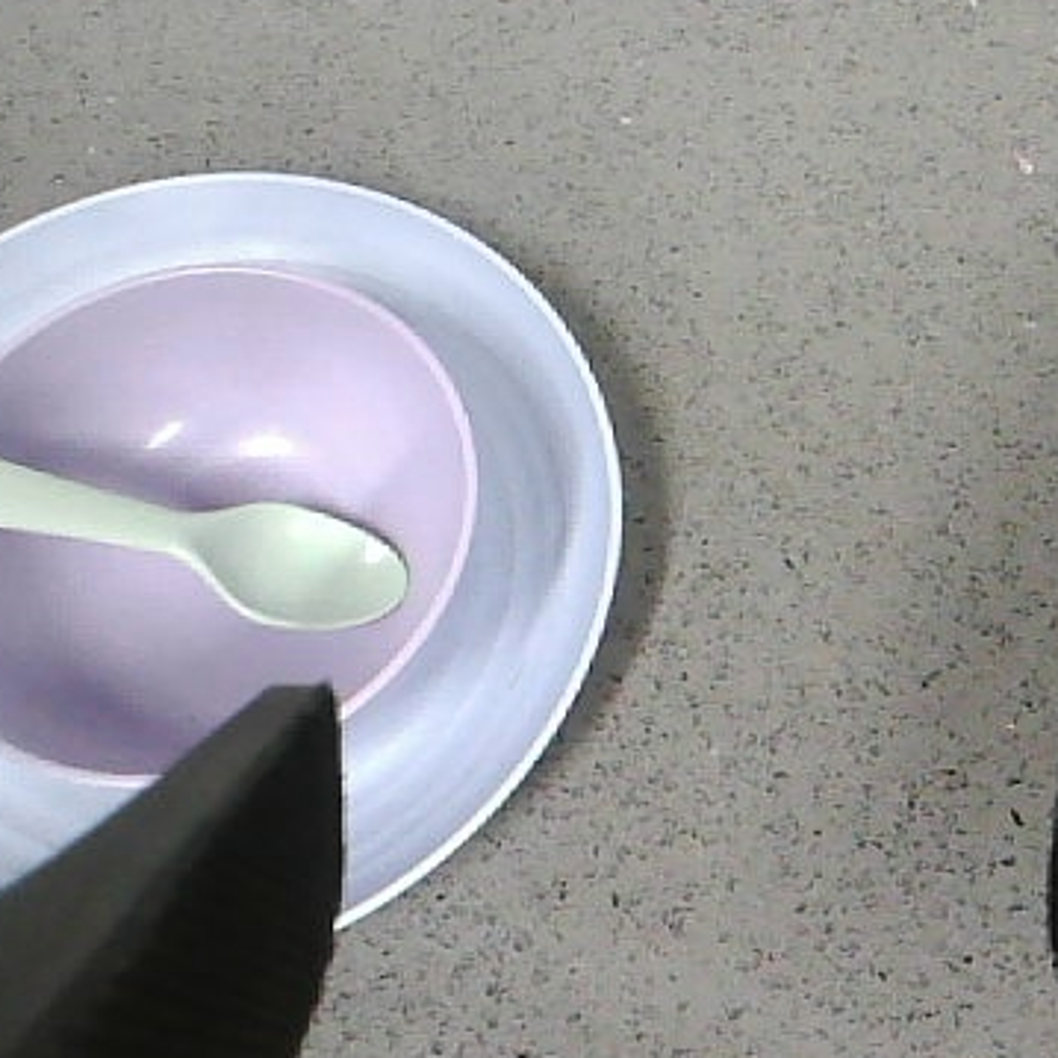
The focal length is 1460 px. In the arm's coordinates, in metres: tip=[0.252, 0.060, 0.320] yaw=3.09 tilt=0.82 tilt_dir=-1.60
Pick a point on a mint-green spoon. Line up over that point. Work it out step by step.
Mint-green spoon: pixel (293, 567)
Spot straight below the gripper: (713, 1011)
Error right in the picture ≈ -0.109 m
Error up in the picture ≈ 0.105 m
Picture right, in the arm's axes = (cos(yaw), sin(yaw)) = (cos(3.09), sin(3.09)) = (-0.999, 0.052)
Picture up, in the arm's axes = (-sin(yaw), cos(yaw)) = (-0.052, -0.999)
Move = error right × picture right + error up × picture up = -0.109 × (-0.999, 0.052) + 0.105 × (-0.052, -0.999) = (0.103, -0.111) m
Target = tip + move = (0.252, 0.060) + (0.103, -0.111) = (0.355, -0.051) m
Length of the move = √(0.103² + (-0.111)²) = 0.151 m
Lined up to begin with (within 0.02 m)? 0.151 ≥ 0.02, so no
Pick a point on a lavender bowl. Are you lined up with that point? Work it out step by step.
Lavender bowl: pixel (201, 387)
Spot straight below the gripper: (713, 1011)
Error right in the picture ≈ -0.140 m
Error up in the picture ≈ 0.156 m
Picture right, in the arm's axes = (cos(yaw), sin(yaw)) = (cos(3.09), sin(3.09)) = (-0.999, 0.052)
Picture up, in the arm's axes = (-sin(yaw), cos(yaw)) = (-0.052, -0.999)
Move = error right × picture right + error up × picture up = -0.140 × (-0.999, 0.052) + 0.156 × (-0.052, -0.999) = (0.132, -0.163) m
Target = tip + move = (0.252, 0.060) + (0.132, -0.163) = (0.384, -0.103) m
Length of the move = √(0.132² + (-0.163)²) = 0.210 m
Lined up (within 0.02 m)? 0.210 ≥ 0.02, so no
